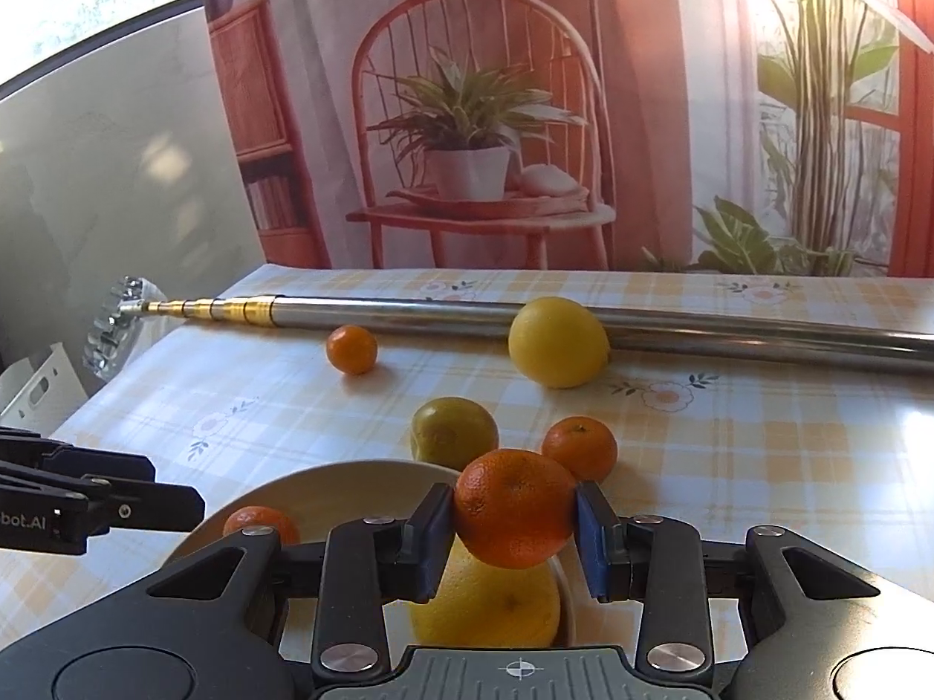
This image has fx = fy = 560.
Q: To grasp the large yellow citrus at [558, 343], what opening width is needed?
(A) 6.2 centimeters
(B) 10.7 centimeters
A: (A)
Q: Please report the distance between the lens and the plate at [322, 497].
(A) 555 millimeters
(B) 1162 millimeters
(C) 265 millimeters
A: (C)
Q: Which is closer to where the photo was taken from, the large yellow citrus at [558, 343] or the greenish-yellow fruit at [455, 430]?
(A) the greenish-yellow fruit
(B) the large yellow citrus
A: (A)
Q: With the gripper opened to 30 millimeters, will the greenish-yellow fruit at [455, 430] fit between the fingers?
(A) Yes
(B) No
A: (B)
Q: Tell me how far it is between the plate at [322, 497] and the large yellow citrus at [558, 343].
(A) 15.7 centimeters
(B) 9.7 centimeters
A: (A)
